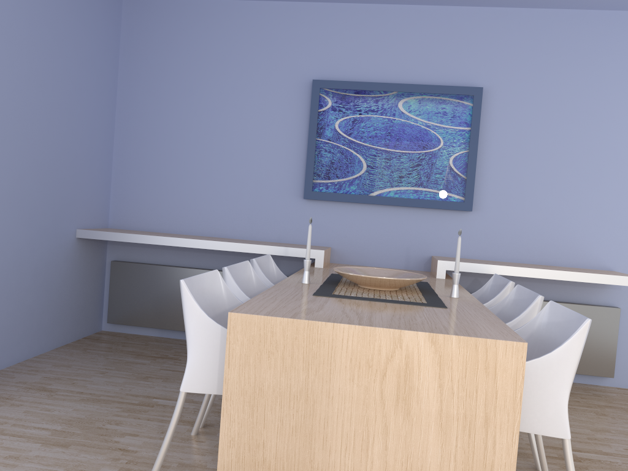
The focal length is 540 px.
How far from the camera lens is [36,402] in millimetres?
2820

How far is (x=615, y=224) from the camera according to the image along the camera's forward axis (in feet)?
12.9

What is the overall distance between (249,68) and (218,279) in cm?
229

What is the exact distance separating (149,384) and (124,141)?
2.08m

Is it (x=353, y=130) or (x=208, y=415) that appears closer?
(x=208, y=415)

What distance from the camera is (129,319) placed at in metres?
4.33

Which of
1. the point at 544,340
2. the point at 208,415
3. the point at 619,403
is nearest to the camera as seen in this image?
the point at 544,340

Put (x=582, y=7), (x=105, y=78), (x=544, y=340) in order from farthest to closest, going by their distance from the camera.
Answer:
(x=105, y=78)
(x=582, y=7)
(x=544, y=340)

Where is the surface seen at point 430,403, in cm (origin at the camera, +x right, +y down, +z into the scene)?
(39, 56, 181)

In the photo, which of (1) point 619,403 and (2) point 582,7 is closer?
(1) point 619,403

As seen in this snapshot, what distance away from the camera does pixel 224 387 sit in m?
1.90

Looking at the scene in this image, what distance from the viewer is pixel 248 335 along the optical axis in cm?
188

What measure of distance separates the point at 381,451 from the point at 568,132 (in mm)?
3041

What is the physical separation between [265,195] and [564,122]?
228cm

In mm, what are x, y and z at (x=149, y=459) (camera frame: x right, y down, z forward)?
(-689, 942, 2285)

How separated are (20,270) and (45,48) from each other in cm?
141

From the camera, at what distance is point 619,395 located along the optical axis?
147 inches

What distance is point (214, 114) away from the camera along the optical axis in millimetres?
4280

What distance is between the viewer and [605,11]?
3.89 m

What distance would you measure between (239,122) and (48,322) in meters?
2.00

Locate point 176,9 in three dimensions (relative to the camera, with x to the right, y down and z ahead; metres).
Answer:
(-1.09, -1.78, 4.30)

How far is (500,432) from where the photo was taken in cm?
178

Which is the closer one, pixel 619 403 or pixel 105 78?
pixel 619 403
